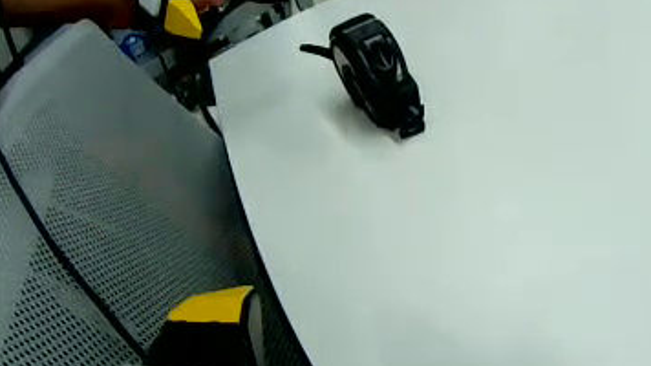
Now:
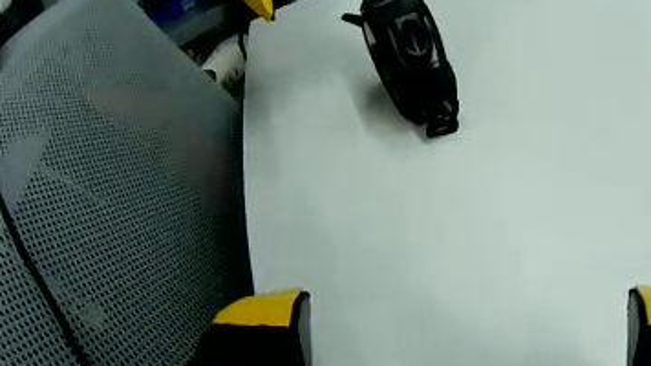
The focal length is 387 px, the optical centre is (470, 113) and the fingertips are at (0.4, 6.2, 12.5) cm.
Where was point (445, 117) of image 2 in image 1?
[413, 120]
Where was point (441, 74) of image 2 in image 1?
[405, 84]
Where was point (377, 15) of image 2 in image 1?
[348, 39]
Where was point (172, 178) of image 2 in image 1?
[172, 203]
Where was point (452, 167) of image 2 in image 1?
[425, 160]
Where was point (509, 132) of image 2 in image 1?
[469, 127]
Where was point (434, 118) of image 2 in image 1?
[404, 122]
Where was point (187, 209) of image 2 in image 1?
[192, 229]
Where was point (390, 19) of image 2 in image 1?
[359, 42]
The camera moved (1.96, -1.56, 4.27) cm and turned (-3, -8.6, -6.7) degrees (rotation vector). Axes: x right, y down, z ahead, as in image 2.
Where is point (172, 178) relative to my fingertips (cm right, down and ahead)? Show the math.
Match in image 1: (172, 203)
Lens distortion: large, but it has little effect on this depth
With the camera's turn undone = (172, 203) rotated by (3, 8.6, 6.7) degrees = (251, 146)
Disparity in x = 251 - 172 = 79 px
Pixels from centre = 251 - 470 = -219 px
Depth = (focal length × move right - pixels from centre × move ahead) / disparity = (387 × 1.96 - (-219) × 4.27) / 79 = (758.52 - (-935.13)) / 79 = 1693.65 / 79 = 21.4 cm
Right of the camera ≈ -21.3 cm
Down from the camera ≈ 4.6 cm
From the fingertips = (right, down, depth) - fingertips = (-21.3, 4.6, 21.4) - (0.4, 6.2, 12.5) = (-21.7, -1.6, 8.9) cm
Between the fingers? no
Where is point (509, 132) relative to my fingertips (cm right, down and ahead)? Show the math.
Match in image 1: (469, 127)
Lens distortion: small
With the camera's turn undone = (469, 127) rotated by (3, 8.6, 6.7) degrees = (527, 110)
Disparity in y = 110 - 132 = -22 px
Pixels from centre = 110 - 113 = -3 px
Depth = (focal length × move down - pixels from centre × move ahead) / disparity = (387 × (-1.56) - (-3) × 4.27) / (-22) = (-603.72 - (-12.81)) / (-22) = -590.91 / (-22) = 26.9 cm
Right of the camera = (x - centre x) × depth / focal length = (509 - 470) × 26.9 / 387 = 2.7 cm
Down from the camera = (y - centre y) × depth / focal length = (132 - 113) × 26.9 / 387 = 1.3 cm
From the fingertips = (right, down, depth) - fingertips = (2.7, 1.3, 26.9) - (0.4, 6.2, 12.5) = (2.3, -4.9, 14.4) cm
Between the fingers? no
